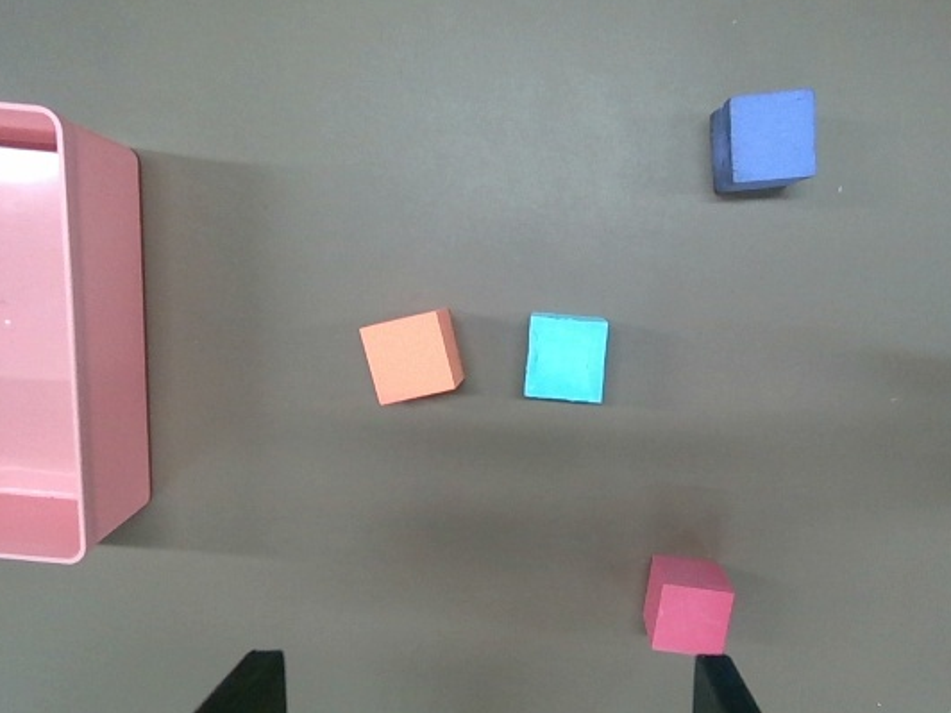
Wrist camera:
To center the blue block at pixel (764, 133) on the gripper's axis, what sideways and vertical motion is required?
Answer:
right 6.7 inches / up 8.9 inches
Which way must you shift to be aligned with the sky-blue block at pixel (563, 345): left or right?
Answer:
right
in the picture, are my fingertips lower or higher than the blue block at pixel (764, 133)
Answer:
lower
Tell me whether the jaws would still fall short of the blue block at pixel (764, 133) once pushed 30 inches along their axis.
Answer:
no
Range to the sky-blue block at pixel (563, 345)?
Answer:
about 20.2 inches
